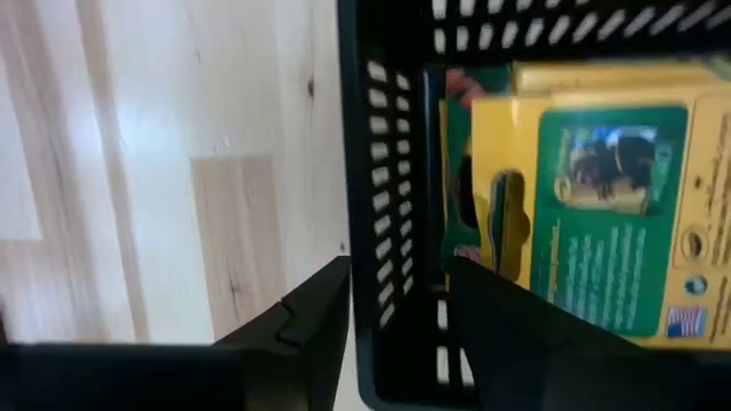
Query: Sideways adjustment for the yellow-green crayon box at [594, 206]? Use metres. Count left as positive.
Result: -0.048
